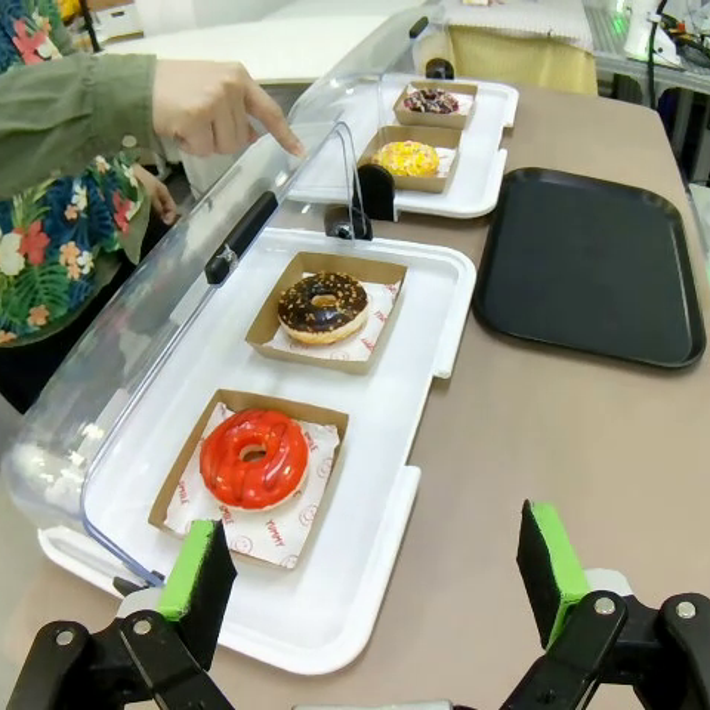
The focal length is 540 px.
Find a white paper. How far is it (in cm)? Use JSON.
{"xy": [271, 536], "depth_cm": 41.9}
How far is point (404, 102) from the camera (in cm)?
84.9
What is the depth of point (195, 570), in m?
0.118
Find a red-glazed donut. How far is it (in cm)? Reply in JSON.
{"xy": [259, 484], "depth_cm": 41.5}
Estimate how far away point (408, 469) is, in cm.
42.1
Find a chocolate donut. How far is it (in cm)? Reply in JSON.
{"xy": [324, 306], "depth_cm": 54.4}
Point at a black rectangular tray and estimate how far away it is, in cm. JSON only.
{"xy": [585, 265], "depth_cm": 58.7}
